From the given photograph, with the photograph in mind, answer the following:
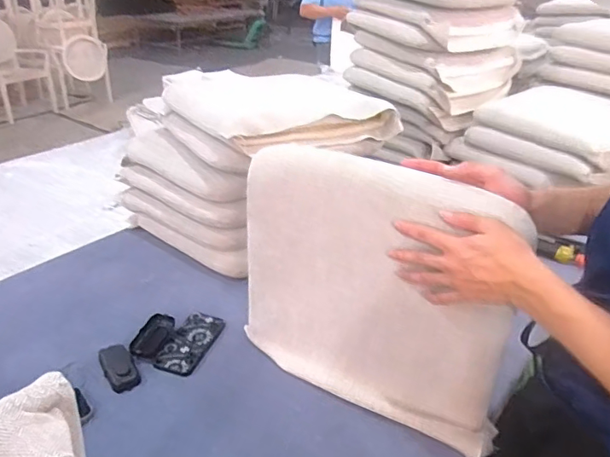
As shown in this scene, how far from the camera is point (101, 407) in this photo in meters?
0.84

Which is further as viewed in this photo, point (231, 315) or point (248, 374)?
point (231, 315)

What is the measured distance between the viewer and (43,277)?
115.3 cm

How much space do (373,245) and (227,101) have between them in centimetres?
49.1

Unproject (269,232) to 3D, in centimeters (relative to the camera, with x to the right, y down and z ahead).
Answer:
(-6.4, 0.7, 85.9)

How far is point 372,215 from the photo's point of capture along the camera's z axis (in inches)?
29.37

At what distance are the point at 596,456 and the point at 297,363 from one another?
46.6cm

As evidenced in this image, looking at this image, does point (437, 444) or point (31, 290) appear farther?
point (31, 290)

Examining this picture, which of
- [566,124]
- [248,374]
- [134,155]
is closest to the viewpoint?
[248,374]

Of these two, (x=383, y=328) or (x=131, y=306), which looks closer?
(x=383, y=328)

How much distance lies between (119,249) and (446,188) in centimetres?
92.8

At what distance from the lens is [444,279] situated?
68.1 cm

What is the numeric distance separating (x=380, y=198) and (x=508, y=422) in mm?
889

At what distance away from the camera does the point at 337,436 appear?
804 millimetres

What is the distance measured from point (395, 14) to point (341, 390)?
137.3 centimetres

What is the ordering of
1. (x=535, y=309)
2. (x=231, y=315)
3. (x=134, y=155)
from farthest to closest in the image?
(x=134, y=155) > (x=231, y=315) > (x=535, y=309)

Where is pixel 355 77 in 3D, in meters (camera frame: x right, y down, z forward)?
(0.186, -0.578, 1.931)

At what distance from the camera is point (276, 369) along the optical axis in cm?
93.2

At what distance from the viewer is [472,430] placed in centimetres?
79.3

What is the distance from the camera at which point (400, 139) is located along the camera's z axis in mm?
1768

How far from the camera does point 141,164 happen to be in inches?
51.78

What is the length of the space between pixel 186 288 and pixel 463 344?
0.65 meters

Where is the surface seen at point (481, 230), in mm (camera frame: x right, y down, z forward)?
(213, 3, 632)
